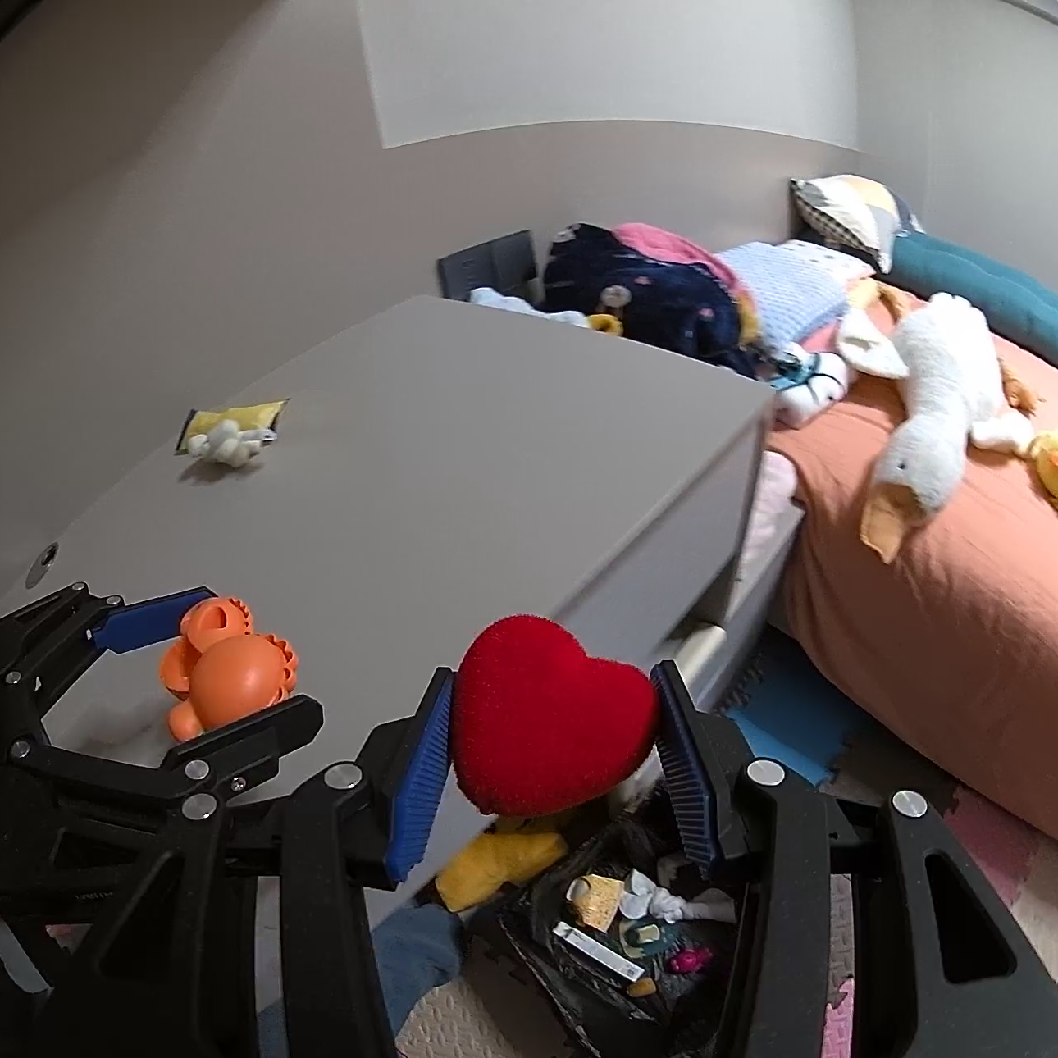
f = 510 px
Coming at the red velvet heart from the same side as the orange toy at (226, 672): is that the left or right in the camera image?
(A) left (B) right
A
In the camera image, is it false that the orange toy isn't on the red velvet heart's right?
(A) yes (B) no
B
